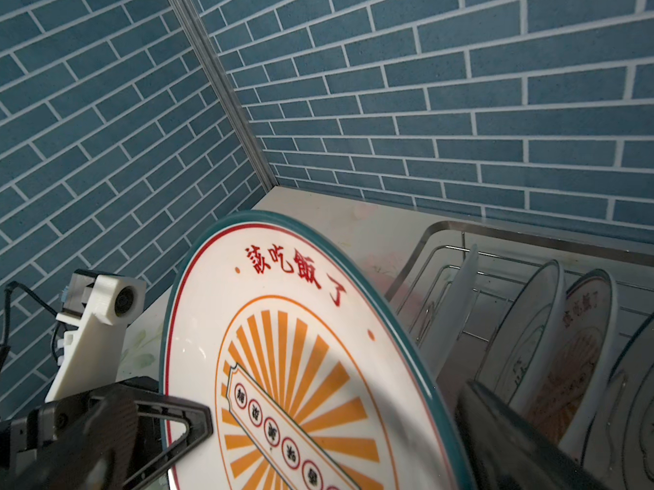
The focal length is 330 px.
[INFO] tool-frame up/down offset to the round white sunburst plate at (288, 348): down: 3 centimetres
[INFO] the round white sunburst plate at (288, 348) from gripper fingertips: 5 centimetres
